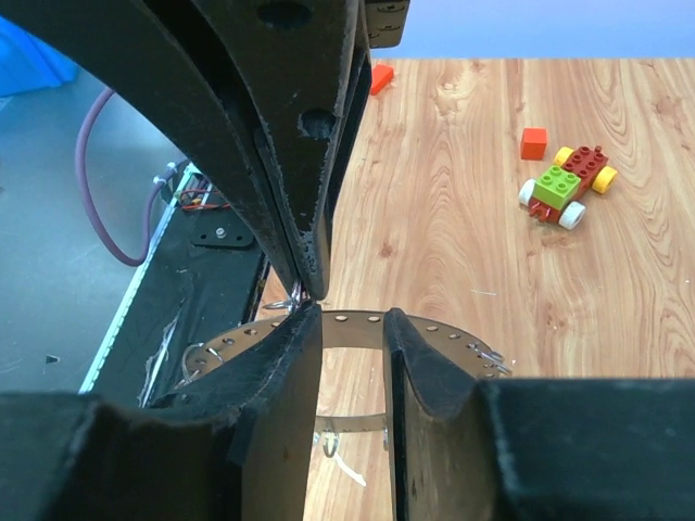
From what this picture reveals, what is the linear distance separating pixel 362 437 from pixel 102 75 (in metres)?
0.342

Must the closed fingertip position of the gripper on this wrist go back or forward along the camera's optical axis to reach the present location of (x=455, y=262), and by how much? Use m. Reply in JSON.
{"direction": "forward", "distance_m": 0.306}

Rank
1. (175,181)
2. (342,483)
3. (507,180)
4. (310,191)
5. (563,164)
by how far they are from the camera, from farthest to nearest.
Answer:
(175,181) > (507,180) > (563,164) > (342,483) > (310,191)

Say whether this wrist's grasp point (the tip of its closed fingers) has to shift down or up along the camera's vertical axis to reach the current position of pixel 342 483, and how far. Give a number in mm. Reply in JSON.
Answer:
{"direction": "down", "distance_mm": 152}

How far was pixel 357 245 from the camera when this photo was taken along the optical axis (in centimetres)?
48.3

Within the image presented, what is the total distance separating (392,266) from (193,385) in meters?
0.382

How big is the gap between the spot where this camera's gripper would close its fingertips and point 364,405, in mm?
257

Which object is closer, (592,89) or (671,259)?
(671,259)

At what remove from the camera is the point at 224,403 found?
0.250 ft

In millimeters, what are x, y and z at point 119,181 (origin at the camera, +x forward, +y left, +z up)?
(581, 278, 96)

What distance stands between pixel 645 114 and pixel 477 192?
0.806ft

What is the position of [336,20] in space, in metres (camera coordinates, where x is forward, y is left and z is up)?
(0.069, 0.002, 0.036)

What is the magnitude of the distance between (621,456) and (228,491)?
0.049m

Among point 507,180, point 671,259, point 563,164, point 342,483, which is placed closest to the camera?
point 342,483

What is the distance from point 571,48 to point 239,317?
1.957ft

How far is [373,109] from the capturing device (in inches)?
23.95

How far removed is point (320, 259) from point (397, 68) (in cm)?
58.8

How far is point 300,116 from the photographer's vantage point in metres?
0.094

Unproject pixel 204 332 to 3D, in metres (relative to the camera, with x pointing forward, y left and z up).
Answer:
(0.445, 0.134, -0.068)

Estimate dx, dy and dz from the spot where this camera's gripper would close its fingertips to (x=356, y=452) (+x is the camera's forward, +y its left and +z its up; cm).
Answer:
(21.5, -0.6, -13.3)

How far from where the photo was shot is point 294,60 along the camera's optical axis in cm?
7.7

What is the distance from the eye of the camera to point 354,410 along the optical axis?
383 mm

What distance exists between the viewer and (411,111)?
0.596 metres

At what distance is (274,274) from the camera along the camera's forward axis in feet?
1.560

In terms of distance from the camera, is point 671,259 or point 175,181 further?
point 175,181

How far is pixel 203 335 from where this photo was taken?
1.454ft

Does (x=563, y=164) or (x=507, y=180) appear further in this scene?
(x=507, y=180)
